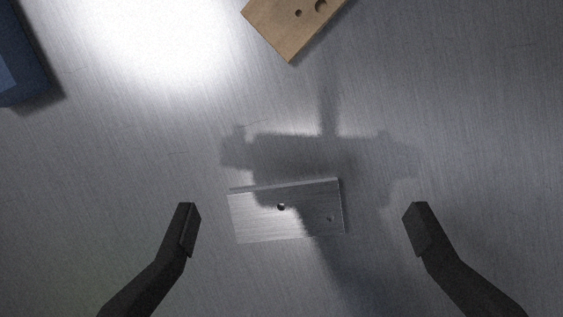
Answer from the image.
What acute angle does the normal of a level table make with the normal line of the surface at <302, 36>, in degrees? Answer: 0°
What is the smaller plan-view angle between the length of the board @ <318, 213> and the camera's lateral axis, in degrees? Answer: 10°
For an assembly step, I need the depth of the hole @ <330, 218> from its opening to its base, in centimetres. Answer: 0.6 cm
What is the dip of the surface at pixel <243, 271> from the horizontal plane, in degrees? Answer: 0°
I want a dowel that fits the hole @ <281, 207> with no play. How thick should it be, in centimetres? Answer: 0.7 cm
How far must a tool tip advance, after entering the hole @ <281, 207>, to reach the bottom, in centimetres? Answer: 0.7 cm
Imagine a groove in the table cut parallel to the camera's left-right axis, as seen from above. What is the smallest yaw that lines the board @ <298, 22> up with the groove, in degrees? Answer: 45°
